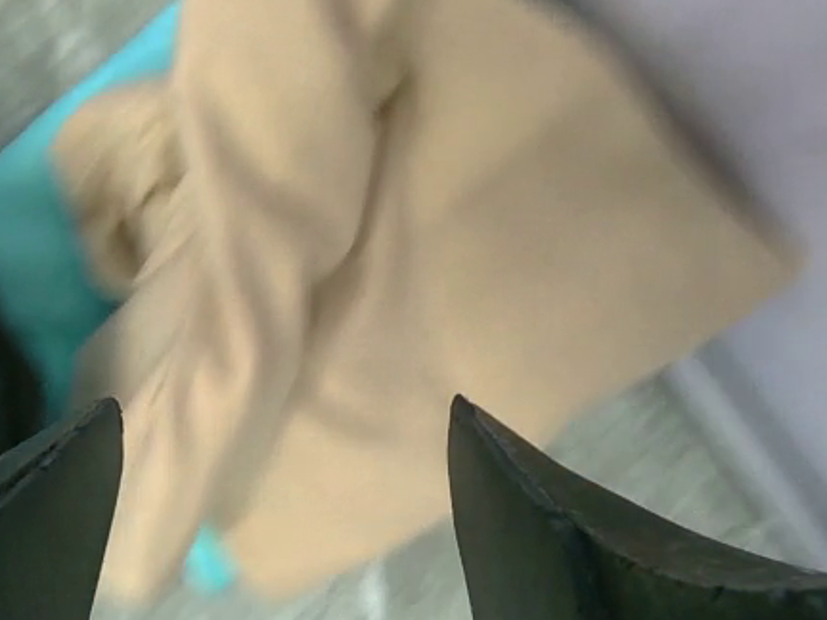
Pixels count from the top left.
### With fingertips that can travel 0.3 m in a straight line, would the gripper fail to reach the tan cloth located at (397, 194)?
Nope

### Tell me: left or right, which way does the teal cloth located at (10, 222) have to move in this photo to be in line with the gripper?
right

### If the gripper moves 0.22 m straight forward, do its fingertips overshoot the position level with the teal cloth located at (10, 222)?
Yep

